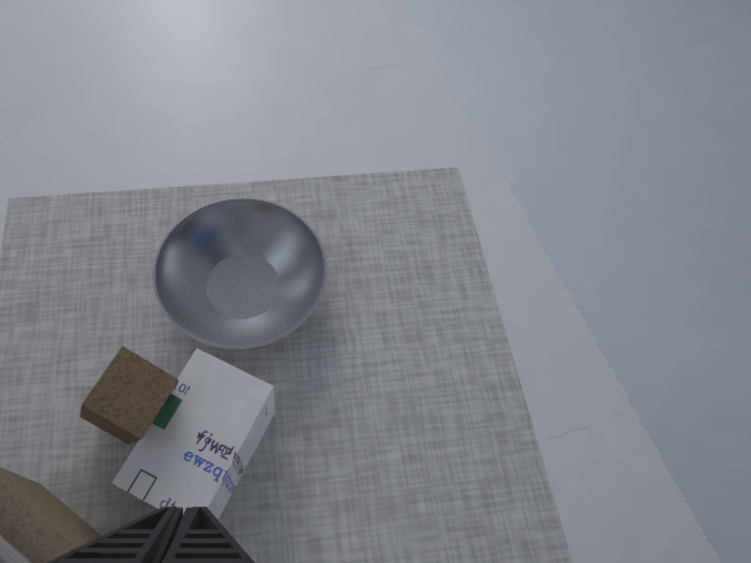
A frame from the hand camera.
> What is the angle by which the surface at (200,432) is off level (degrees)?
0 deg
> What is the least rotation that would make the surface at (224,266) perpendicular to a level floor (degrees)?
89 deg
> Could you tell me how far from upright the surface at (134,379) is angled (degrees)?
69 deg
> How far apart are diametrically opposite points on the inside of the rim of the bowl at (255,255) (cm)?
12.9 cm
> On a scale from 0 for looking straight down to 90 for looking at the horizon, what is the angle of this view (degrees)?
29 deg
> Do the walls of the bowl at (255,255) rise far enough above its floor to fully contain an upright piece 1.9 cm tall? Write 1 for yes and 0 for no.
1
